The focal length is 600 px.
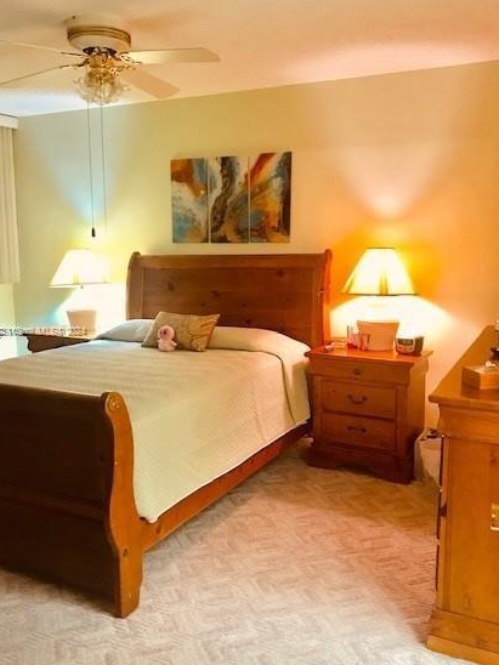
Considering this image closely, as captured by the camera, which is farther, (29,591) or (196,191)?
(196,191)

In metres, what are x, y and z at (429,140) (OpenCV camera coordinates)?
(1.09, -1.17, 3.70)

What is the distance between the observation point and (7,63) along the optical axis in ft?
11.3

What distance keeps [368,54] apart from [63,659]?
10.5ft

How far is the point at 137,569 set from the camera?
2254 millimetres

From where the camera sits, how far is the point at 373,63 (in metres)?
3.54

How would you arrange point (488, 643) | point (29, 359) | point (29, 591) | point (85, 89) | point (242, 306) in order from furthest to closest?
point (242, 306) > point (29, 359) > point (85, 89) > point (29, 591) > point (488, 643)

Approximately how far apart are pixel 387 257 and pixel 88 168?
2618 millimetres

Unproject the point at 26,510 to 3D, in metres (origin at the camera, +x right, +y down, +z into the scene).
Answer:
(-0.89, 0.71, 2.38)

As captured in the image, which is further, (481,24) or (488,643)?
(481,24)

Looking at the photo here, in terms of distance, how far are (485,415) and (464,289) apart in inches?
78.1

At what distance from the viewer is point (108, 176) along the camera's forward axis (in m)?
4.79

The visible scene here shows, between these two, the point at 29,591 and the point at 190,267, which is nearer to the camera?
the point at 29,591

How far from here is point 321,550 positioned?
107 inches

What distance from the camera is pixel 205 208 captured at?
440cm

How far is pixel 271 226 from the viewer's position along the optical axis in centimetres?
418

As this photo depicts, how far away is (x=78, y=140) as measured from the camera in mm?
4885

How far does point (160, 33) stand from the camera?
2.93 metres

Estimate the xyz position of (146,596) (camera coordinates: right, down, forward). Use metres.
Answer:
(-0.40, 1.03, 2.35)

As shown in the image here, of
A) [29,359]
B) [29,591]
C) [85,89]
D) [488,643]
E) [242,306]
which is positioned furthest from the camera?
[242,306]

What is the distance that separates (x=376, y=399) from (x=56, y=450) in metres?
1.92

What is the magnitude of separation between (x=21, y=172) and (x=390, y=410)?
12.3ft

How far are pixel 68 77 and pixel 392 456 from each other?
299 centimetres
